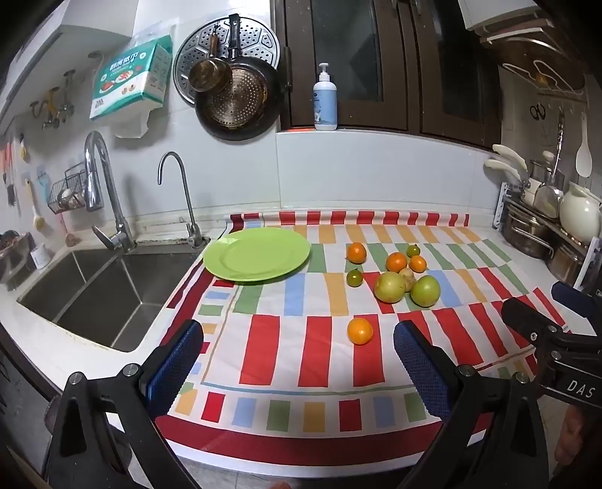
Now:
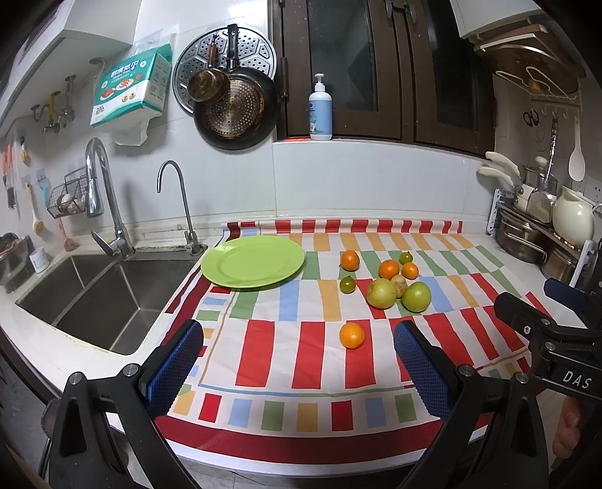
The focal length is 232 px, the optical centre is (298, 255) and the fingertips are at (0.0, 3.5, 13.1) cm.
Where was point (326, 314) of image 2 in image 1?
[332, 308]
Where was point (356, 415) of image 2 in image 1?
[364, 414]
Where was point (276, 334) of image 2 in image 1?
[281, 329]
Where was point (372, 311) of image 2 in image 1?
[380, 306]
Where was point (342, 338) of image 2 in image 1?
[350, 334]
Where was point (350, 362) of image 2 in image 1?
[358, 359]
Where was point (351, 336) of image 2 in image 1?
[359, 332]
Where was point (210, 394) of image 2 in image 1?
[213, 393]
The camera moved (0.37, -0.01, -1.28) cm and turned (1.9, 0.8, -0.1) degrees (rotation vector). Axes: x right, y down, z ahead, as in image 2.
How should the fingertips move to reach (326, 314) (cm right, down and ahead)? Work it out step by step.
Same point in image 1: (332, 308)
Lens distortion: small
Corrected for the turn = (332, 308) rotated by (-1.9, -0.8, 0.1) degrees = (329, 316)
Shift in x = 329 - 326 = 3 px, too small to triangulate
Estimated depth ≈ 35.2 cm
Right of the camera ≈ 4.3 cm
Down from the camera ≈ 9.2 cm
From the fingertips = (right, down, depth) - fingertips = (4.3, 9.2, 35.2) - (0.0, 3.5, 13.1) = (4.3, 5.7, 22.1) cm
Would closing now pinch that exact spot? no
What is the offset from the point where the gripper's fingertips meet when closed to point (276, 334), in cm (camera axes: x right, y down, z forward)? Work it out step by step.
Same point in image 1: (281, 329)
Lens distortion: small
Corrected for the turn = (281, 329) rotated by (-1.9, -0.8, 0.1) degrees = (277, 338)
Shift in y = 338 - 334 = 4 px, too small to triangulate
Estimated depth ≈ 31.8 cm
Right of the camera ≈ -3.1 cm
Down from the camera ≈ 11.3 cm
From the fingertips = (right, down, depth) - fingertips = (-3.1, 11.3, 31.8) - (0.0, 3.5, 13.1) = (-3.1, 7.8, 18.7) cm
Would closing now pinch that exact spot? no
